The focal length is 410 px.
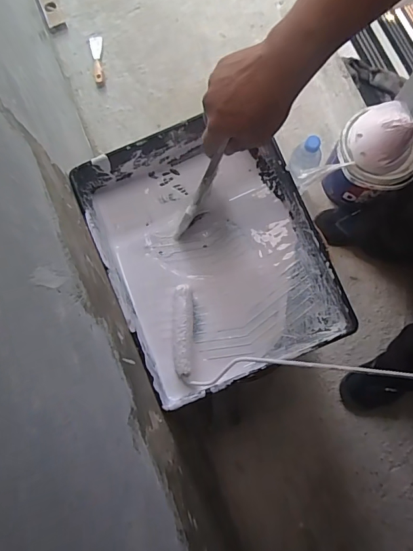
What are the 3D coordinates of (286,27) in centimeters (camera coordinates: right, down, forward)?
(7.1, -21.9, 36.2)

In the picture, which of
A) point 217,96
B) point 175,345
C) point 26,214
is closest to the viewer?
point 26,214

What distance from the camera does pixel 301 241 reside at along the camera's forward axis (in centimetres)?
57.7

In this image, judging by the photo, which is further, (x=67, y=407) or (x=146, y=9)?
(x=146, y=9)

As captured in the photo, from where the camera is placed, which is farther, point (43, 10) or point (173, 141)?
point (43, 10)

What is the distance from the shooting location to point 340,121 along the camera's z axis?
1.20 meters

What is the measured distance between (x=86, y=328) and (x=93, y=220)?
0.848ft

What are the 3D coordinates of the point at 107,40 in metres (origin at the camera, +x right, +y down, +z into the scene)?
(-0.305, -0.726, 1.265)

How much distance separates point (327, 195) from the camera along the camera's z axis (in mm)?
1104

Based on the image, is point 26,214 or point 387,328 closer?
point 26,214

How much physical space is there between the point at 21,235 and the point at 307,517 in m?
0.95

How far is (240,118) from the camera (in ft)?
1.34

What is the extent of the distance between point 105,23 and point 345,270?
3.493 ft

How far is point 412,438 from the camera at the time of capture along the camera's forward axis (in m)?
0.97

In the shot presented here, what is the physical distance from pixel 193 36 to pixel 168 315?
1046 mm

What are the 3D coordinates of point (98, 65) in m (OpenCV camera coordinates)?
(-0.326, -0.634, 1.236)

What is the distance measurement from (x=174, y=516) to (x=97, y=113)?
1111mm

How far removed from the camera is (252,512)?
0.92 metres

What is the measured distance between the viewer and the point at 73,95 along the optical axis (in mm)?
1204

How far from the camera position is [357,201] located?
1045 millimetres

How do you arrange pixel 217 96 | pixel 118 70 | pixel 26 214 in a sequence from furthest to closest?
1. pixel 118 70
2. pixel 217 96
3. pixel 26 214

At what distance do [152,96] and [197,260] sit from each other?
822 millimetres

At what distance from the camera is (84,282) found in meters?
0.40
